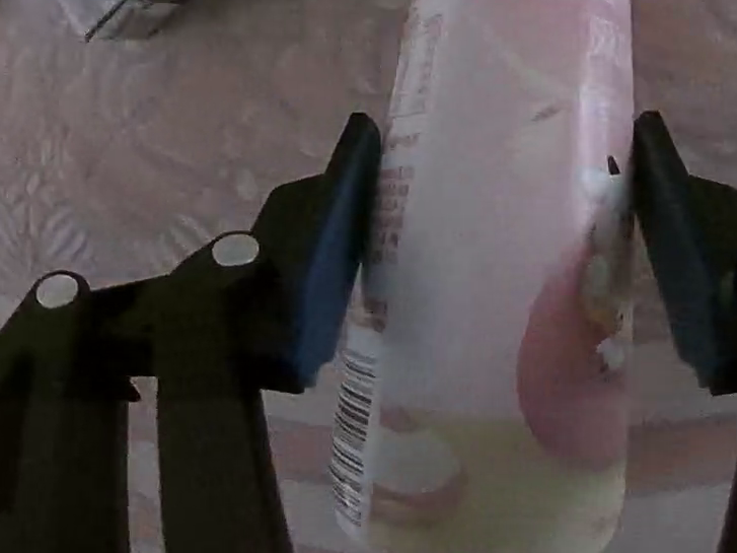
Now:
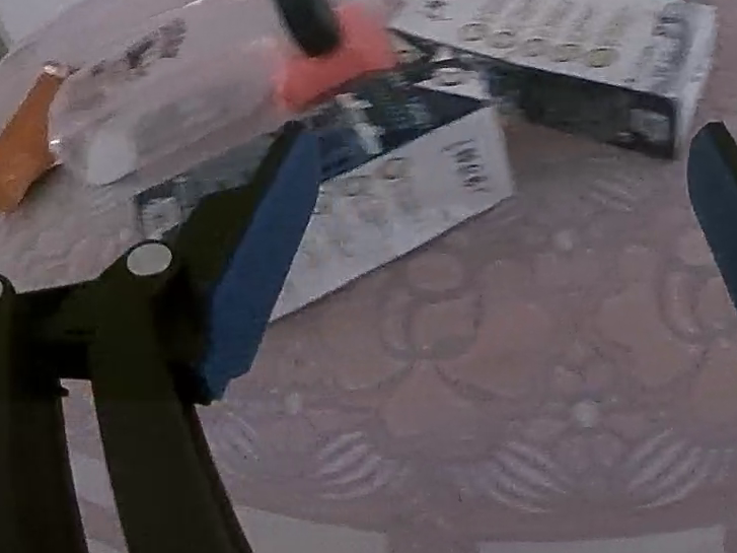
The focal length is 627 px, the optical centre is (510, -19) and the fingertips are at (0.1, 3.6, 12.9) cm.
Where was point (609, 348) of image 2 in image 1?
[648, 65]
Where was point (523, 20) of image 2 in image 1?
out of view
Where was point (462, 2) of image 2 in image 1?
out of view
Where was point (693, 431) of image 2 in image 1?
out of view
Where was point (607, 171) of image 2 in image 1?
out of view
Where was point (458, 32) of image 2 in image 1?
out of view
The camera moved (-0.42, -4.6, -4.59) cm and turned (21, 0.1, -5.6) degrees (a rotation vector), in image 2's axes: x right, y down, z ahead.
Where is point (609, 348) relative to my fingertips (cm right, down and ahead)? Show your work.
In image 1: (648, 65)
Lens distortion: too large to triangulate
Estimated depth ≈ 17.4 cm
Right of the camera ≈ 3.2 cm
Down from the camera ≈ 11.8 cm
Offset = (right, down, depth) − fingertips = (3.2, 11.8, 17.4) − (0.1, 3.6, 12.9) = (3.1, 8.2, 4.5) cm
Would the fingertips close on that exact spot? no
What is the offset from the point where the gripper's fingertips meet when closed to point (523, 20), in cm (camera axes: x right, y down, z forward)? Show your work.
In image 1: out of view, so can't triangulate
Estimated depth ≈ 26.1 cm
Right of the camera = (x − centre x) × depth ÷ focal length = (523 − 510) × 26.1 ÷ 627 = 0.5 cm
Down from the camera = (y − centre y) × depth ÷ focal length = (20 − (-19)) × 26.1 ÷ 627 = 1.6 cm
Offset = (right, down, depth) − fingertips = (0.5, 1.6, 26.1) − (0.1, 3.6, 12.9) = (0.4, -2.0, 13.2) cm
Would the fingertips close on that exact spot? no
